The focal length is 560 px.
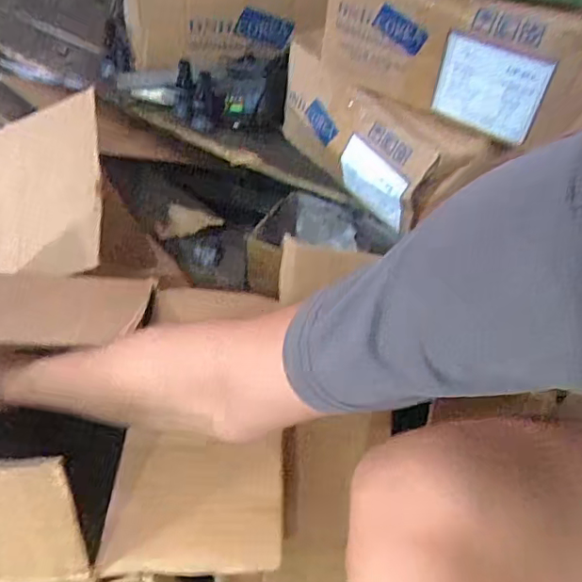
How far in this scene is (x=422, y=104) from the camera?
0.590 m

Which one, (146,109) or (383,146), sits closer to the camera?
(383,146)

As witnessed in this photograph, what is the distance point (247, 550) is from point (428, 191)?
0.385m

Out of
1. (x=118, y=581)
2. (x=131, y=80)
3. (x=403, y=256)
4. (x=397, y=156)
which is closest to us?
(x=403, y=256)

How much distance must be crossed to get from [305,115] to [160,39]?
11.85 inches

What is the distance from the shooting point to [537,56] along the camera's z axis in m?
0.493

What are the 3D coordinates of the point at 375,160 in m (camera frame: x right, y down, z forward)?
(0.092, -0.142, 0.613)

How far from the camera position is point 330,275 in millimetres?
516

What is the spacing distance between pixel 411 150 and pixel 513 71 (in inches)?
4.65

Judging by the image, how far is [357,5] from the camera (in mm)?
554

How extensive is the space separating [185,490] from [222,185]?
0.566 m

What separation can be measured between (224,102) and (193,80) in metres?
0.050

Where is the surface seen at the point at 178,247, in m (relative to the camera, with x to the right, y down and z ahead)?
(-0.158, -0.062, 0.793)

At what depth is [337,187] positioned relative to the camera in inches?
27.94

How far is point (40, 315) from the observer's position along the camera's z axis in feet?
1.710

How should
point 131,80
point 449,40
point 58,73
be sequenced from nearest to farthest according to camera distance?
point 449,40
point 131,80
point 58,73

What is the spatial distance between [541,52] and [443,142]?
115mm

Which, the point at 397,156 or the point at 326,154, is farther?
the point at 326,154

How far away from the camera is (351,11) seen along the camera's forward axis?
564 millimetres

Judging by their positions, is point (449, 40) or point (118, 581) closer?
point (118, 581)

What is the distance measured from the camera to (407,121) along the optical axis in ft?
1.932

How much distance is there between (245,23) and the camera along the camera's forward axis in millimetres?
782

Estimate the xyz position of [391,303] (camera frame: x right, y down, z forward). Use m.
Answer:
(0.052, 0.007, 0.290)
